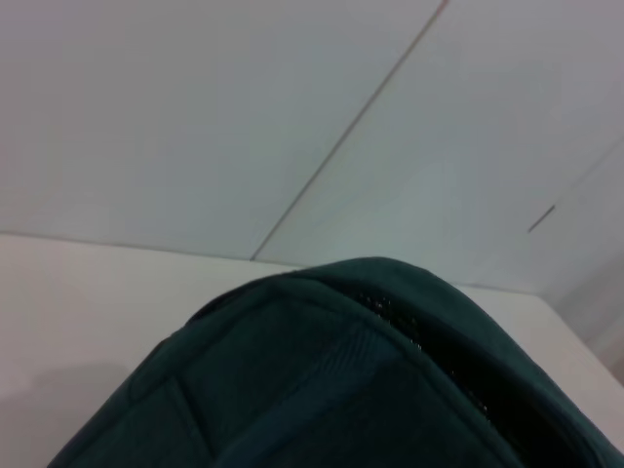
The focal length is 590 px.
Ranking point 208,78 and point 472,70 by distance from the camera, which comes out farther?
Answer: Point 472,70 is the farther one.
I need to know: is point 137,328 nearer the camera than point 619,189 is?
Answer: Yes
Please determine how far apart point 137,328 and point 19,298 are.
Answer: It comes to 7 centimeters.
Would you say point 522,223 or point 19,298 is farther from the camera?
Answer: point 522,223
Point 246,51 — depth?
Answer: Its depth is about 35 centimeters.
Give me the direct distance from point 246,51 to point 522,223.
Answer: 46 centimeters or so.
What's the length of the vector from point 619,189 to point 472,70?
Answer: Close to 41 centimeters.
